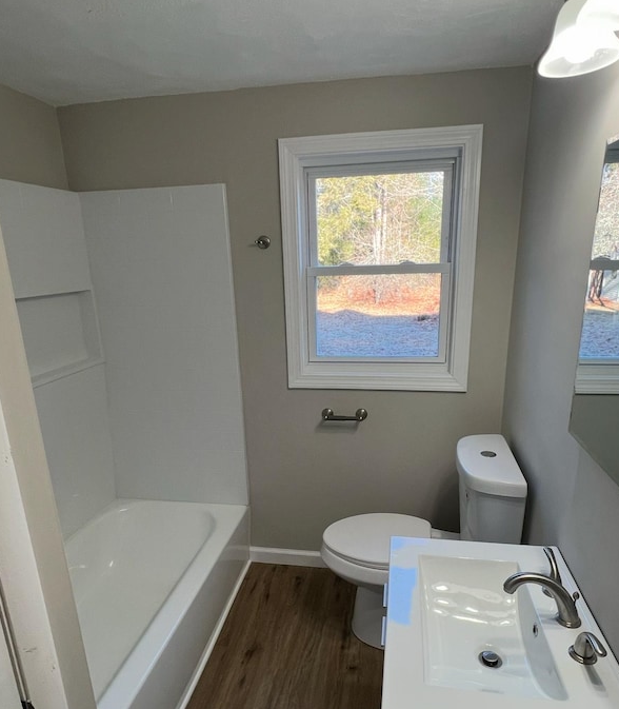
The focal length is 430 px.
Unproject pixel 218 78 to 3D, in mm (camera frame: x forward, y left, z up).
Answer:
(1695, 363, 1103)

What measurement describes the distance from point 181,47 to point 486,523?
1.98 m

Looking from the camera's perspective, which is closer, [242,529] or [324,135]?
[324,135]

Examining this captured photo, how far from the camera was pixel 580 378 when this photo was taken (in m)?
1.12

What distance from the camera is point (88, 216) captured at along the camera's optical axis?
80.6 inches

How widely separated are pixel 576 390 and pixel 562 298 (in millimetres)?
308

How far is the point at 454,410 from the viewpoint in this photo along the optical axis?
2008 millimetres

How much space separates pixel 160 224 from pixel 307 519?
166 centimetres

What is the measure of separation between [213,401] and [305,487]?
2.14ft

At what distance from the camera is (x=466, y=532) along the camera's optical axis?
1.70m

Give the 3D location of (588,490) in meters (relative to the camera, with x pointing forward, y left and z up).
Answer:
(1.10, -0.72, -0.35)

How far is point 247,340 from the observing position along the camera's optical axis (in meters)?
2.08

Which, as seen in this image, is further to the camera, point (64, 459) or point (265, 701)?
point (64, 459)

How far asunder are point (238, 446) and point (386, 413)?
30.5 inches

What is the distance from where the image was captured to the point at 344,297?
2080mm

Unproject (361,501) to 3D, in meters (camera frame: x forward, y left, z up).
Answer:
(2.21, -0.27, -0.76)

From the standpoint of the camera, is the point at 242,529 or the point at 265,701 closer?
the point at 265,701

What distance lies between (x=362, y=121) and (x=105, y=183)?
1.22 m

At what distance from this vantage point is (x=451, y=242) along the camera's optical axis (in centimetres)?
194

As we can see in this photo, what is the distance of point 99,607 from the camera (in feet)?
6.50

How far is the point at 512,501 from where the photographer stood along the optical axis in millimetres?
1505
